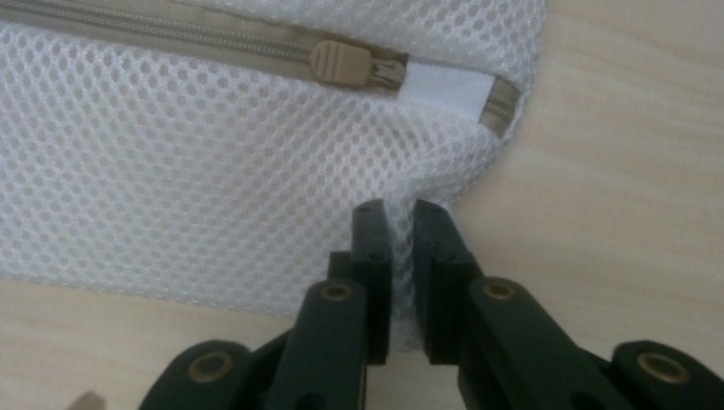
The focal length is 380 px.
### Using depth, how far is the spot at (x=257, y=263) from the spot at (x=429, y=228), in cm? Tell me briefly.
Around 4.6 cm.

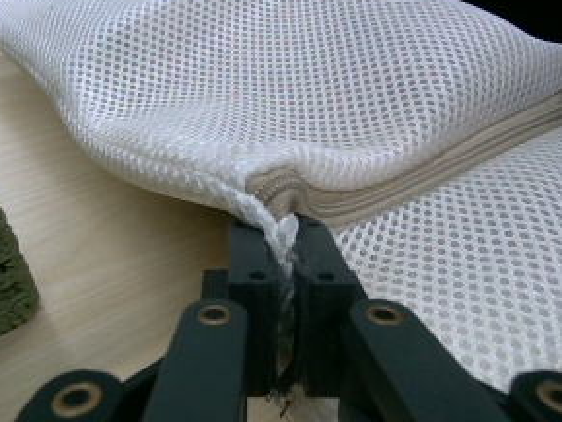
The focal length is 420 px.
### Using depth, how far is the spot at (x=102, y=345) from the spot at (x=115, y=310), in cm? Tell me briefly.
Around 1.7 cm.

